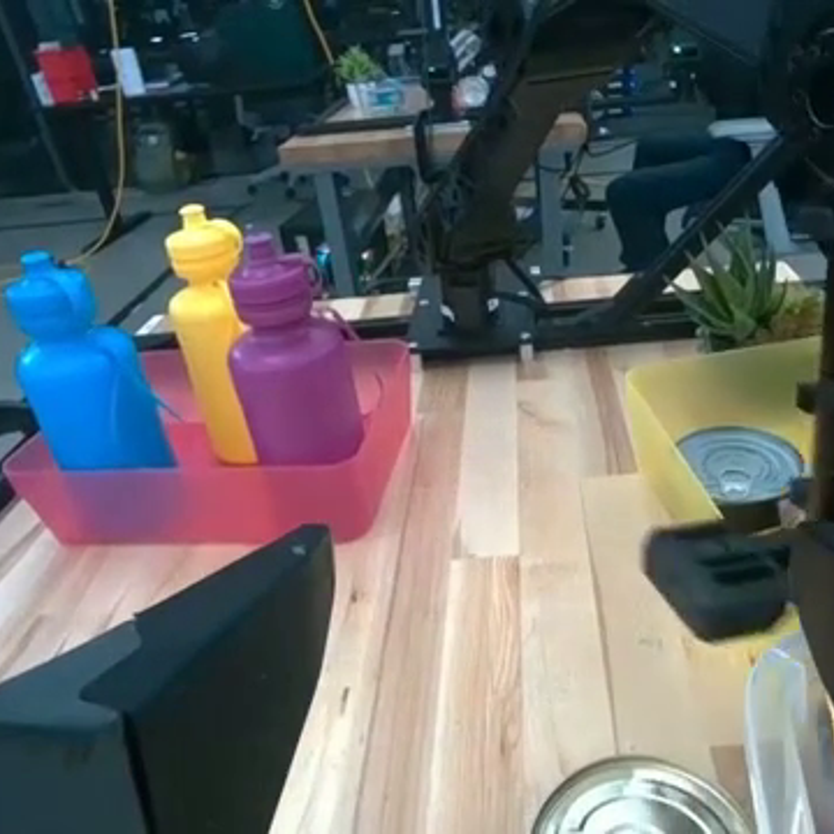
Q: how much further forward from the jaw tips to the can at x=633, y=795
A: 12.9 cm
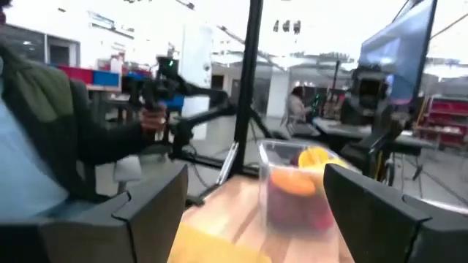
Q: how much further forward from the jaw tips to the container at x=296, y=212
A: 26.9 cm
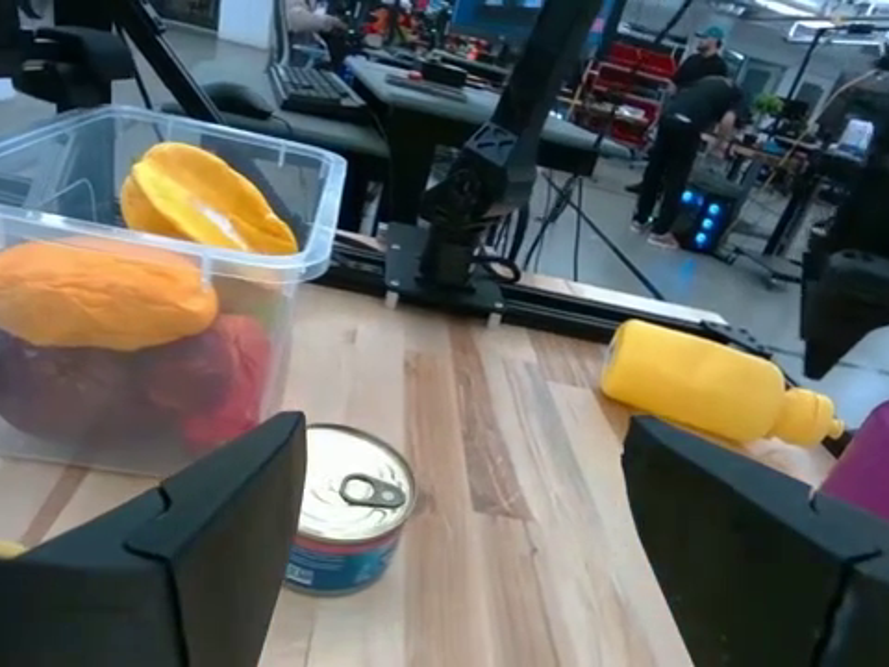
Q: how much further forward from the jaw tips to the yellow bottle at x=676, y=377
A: 36.4 cm
